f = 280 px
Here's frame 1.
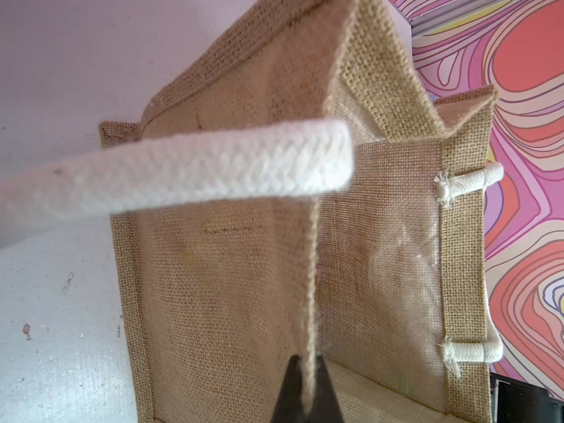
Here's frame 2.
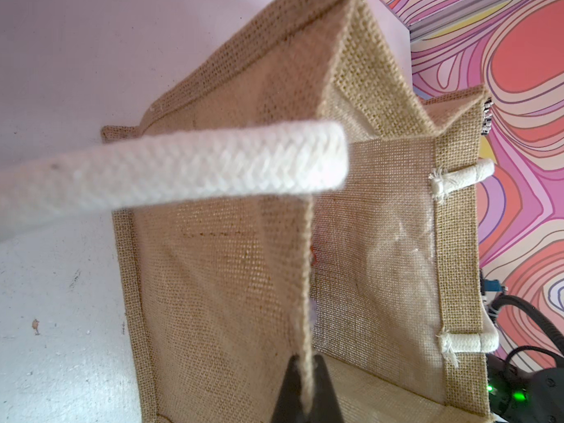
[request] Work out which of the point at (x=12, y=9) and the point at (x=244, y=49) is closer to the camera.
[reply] the point at (x=244, y=49)
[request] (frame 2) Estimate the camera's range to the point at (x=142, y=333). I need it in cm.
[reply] 25.3 cm
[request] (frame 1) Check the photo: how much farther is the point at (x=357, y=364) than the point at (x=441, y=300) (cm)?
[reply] 4.0 cm
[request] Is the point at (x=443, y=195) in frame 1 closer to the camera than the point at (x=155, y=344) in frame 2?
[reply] yes
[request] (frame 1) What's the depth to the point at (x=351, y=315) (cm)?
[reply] 26.3 cm
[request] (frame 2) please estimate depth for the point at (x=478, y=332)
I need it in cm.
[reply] 21.4 cm
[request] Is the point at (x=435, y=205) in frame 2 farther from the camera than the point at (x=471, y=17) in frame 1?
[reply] no
